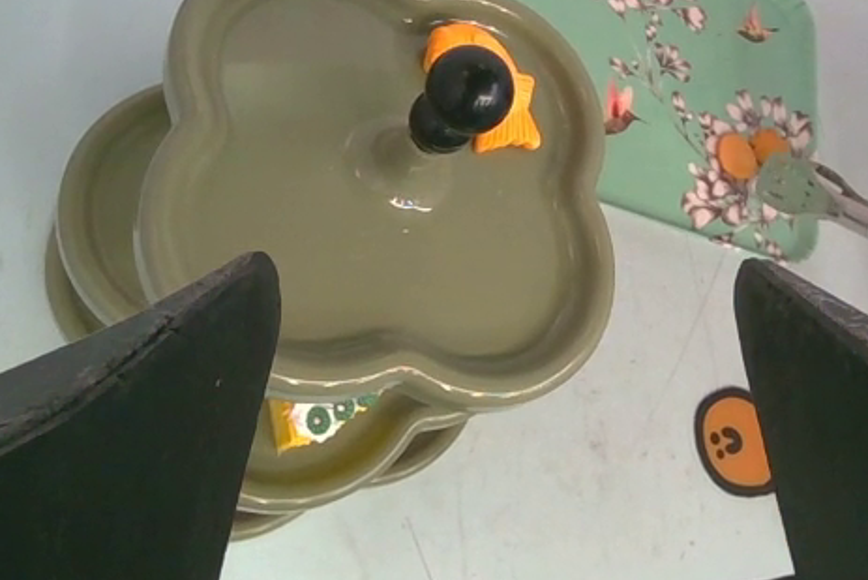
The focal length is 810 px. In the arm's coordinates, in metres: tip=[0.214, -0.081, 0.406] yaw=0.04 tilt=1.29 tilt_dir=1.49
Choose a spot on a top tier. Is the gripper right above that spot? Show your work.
Top tier: at (437, 248)
Going straight down, the gripper lands at: (343, 377)
Error right in the image ≈ 0.036 m
Error up in the image ≈ 0.053 m
Image right, in the arm's axes = (cos(yaw), sin(yaw)) = (cos(0.04), sin(0.04)) = (0.999, 0.040)
Image up, in the arm's axes = (-sin(yaw), cos(yaw)) = (-0.040, 0.999)
Move = error right × image right + error up × image up = 0.036 × (0.999, 0.040) + 0.053 × (-0.040, 0.999) = (0.034, 0.054) m
New position = tip + move = (0.214, -0.081) + (0.034, 0.054) = (0.248, -0.027) m
Length of the move = √(0.034² + 0.054²) = 0.064 m
Lined up (within 0.02 m)? 0.064 ≥ 0.02, so no
